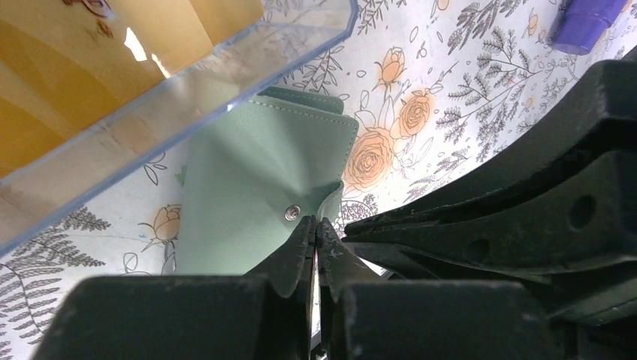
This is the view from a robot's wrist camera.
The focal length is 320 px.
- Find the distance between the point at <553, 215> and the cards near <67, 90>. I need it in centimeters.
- Best guess: 14.9 cm.
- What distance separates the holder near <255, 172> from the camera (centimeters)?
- The camera is 14.9 cm from the holder near <255, 172>.
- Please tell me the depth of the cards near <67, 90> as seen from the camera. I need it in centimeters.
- I'd say 10.9 cm.
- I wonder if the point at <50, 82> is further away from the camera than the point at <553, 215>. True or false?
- True
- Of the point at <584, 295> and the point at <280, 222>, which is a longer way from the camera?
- Probably the point at <280, 222>.
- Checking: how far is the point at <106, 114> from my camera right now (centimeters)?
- About 11.8 cm from the camera.
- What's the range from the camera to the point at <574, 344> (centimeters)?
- Maybe 8.7 cm.
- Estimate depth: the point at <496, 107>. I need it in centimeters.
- Close to 25.1 cm.
